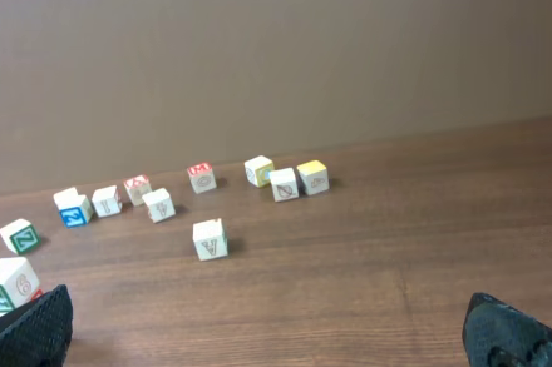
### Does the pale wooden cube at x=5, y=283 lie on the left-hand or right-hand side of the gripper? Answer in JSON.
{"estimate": "left"}

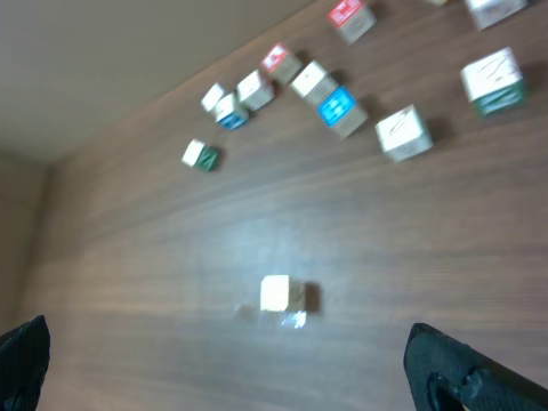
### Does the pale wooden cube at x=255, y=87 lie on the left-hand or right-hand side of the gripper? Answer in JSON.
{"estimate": "right"}

